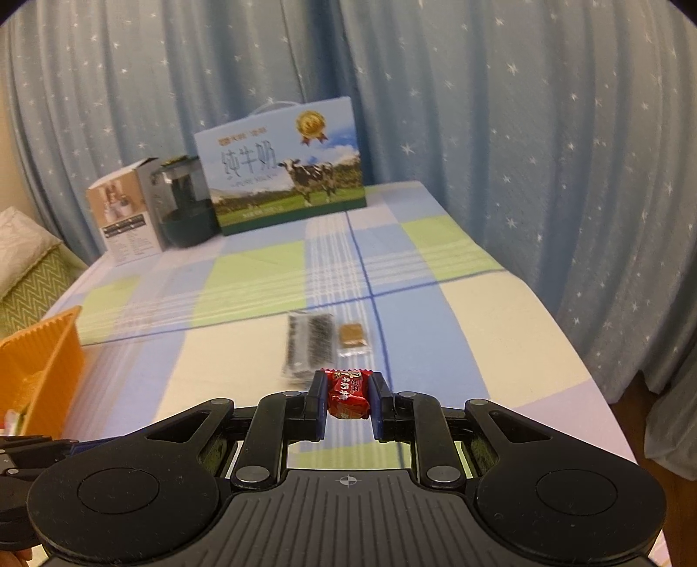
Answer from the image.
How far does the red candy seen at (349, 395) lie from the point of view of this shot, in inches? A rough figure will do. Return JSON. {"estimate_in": 5}
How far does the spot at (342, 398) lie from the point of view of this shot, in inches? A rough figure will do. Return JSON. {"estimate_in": 5}
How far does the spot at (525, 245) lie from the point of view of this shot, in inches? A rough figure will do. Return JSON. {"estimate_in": 29}
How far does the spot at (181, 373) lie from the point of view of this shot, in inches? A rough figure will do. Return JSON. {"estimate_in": 12}
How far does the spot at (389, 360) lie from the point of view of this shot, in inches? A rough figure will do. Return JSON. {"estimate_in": 11}
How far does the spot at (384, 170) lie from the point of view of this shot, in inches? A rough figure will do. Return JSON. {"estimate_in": 28}
